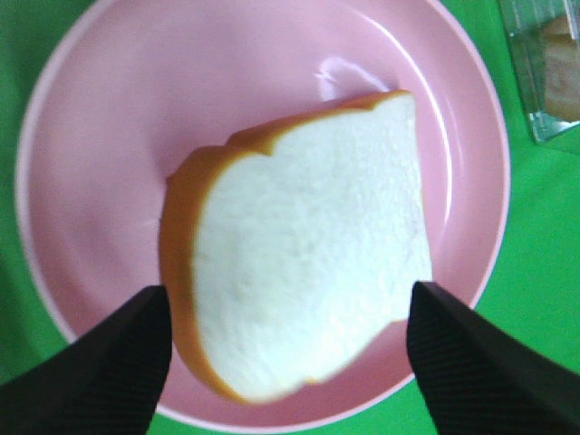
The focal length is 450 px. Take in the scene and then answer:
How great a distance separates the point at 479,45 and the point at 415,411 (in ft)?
0.684

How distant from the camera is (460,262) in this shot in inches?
9.10

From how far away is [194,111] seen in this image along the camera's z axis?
0.190 metres

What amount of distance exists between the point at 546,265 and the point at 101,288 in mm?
252

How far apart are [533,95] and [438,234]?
94 millimetres

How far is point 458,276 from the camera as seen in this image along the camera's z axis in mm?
231

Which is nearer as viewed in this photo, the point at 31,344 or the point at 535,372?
the point at 535,372

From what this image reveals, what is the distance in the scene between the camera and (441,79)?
0.688ft

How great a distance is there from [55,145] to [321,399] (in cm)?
16.3

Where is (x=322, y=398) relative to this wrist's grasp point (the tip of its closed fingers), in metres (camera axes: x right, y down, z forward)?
(0.016, 0.065, 0.097)

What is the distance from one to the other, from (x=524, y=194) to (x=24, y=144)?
25.2 cm

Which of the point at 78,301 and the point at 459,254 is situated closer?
the point at 78,301

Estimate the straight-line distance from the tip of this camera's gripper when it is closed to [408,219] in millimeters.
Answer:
100

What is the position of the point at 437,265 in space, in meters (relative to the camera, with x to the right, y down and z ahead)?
(0.078, 0.035, 0.236)

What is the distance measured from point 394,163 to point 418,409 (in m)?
0.158

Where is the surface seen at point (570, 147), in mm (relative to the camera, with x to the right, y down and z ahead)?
(156, -28, 249)

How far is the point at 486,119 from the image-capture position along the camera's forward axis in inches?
8.33

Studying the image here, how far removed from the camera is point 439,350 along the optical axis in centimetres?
10.0

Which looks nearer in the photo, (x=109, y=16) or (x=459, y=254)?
(x=109, y=16)

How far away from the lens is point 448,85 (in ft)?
0.691

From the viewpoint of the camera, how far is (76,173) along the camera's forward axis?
174 mm

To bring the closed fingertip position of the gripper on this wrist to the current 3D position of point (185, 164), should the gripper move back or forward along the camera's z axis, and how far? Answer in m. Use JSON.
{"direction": "forward", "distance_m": 0.062}

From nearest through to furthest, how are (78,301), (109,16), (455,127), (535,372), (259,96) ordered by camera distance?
(535,372) < (109,16) < (78,301) < (259,96) < (455,127)

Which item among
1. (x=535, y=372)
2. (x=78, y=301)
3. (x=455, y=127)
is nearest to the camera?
(x=535, y=372)

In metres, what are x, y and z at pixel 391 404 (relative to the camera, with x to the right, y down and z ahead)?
(0.059, 0.118, 0.258)

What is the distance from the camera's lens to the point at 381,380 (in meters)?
0.223

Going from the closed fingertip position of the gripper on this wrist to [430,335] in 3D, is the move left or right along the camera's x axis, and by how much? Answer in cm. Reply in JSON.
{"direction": "right", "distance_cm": 3.3}
